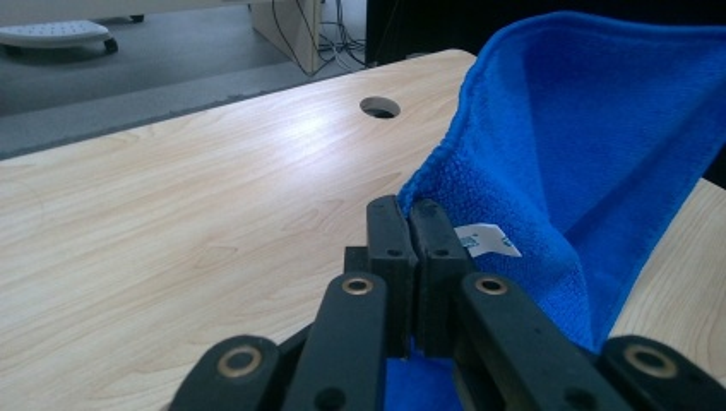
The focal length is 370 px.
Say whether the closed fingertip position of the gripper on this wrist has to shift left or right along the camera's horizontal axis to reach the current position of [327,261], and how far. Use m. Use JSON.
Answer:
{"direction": "left", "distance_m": 0.037}

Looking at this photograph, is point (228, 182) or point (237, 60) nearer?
point (228, 182)

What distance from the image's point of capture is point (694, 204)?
1.294 ft

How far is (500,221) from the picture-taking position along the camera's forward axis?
0.448 ft

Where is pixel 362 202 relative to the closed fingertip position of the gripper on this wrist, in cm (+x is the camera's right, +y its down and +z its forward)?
(-1.1, -1.0, 21.7)

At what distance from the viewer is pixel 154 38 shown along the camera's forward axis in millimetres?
1699

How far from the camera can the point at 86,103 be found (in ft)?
4.277

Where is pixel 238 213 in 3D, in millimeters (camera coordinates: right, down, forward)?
(-102, 6, 303)

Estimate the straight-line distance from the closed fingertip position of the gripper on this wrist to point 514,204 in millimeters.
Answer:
53

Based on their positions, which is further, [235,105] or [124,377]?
[235,105]

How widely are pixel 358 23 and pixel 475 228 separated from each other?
88.03 inches

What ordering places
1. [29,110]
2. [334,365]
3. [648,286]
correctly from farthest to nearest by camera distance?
[29,110] → [648,286] → [334,365]

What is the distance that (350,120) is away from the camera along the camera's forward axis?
0.419 meters

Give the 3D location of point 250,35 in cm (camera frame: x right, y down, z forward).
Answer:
(-56.8, -86.0, 186.5)

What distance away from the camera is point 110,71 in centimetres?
146.4

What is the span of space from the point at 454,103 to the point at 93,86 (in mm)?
1476

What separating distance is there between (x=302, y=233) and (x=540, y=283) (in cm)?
19.4

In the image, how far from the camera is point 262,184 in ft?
1.082

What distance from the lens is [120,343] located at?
22.0 cm

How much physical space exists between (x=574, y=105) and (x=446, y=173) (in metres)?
0.087

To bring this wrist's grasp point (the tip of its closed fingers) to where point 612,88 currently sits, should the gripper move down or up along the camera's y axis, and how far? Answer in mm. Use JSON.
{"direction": "up", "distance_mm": 60}

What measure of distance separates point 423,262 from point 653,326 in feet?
0.976

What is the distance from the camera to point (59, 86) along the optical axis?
53.12 inches

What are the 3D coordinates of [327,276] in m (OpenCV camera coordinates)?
(-0.026, 0.052, 0.273)

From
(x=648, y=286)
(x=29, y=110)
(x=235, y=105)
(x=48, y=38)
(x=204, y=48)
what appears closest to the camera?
(x=648, y=286)

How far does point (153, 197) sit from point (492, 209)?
27.5cm

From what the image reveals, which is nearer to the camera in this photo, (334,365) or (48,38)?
(334,365)
